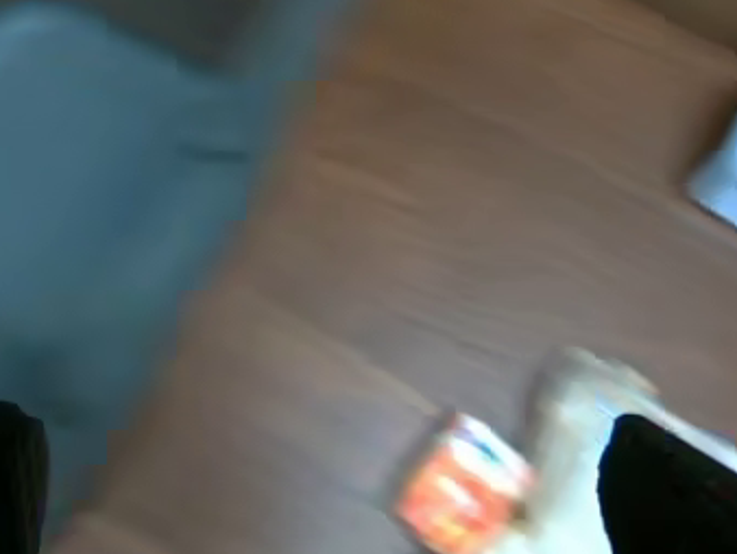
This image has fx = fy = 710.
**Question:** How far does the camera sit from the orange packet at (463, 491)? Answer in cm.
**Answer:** 42.7

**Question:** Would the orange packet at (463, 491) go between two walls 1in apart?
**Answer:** no

